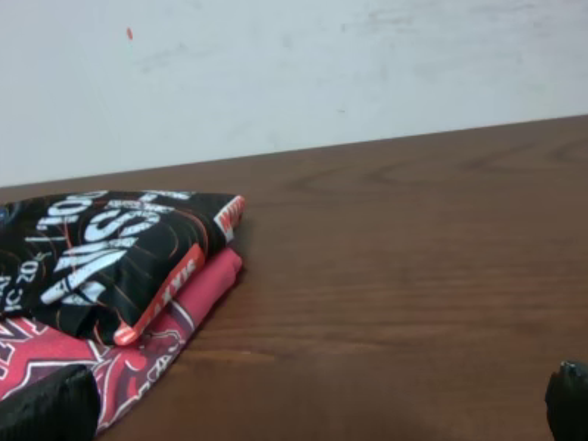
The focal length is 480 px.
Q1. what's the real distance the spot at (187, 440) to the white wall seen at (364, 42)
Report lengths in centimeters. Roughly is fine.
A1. 44 cm

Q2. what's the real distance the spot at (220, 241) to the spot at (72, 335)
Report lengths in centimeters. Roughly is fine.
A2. 12 cm

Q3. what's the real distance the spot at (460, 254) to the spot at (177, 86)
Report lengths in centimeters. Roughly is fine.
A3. 39 cm

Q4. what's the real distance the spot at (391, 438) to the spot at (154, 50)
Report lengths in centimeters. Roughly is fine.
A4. 49 cm

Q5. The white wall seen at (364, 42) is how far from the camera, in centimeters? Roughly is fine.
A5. 53 cm

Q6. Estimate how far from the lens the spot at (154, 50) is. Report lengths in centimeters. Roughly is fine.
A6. 56 cm

